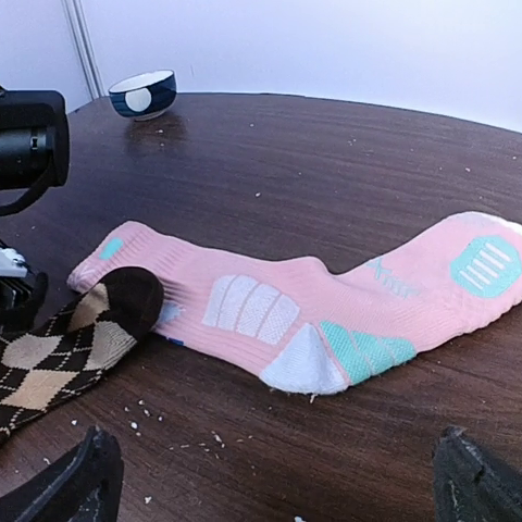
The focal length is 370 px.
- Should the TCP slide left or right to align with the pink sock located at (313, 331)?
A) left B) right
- B
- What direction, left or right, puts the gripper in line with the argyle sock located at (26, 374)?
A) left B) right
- A
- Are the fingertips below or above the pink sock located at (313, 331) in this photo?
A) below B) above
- A
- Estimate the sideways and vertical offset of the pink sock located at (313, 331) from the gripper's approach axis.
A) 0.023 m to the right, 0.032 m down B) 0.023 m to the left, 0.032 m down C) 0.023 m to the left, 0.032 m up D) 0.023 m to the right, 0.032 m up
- A
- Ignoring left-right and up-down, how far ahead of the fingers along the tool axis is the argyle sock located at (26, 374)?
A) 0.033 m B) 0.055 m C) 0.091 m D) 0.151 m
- C
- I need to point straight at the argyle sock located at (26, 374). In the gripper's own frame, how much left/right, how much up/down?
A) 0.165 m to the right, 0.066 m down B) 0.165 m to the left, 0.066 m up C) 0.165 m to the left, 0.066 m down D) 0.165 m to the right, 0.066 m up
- C
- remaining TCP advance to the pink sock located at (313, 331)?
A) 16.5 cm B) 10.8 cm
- B
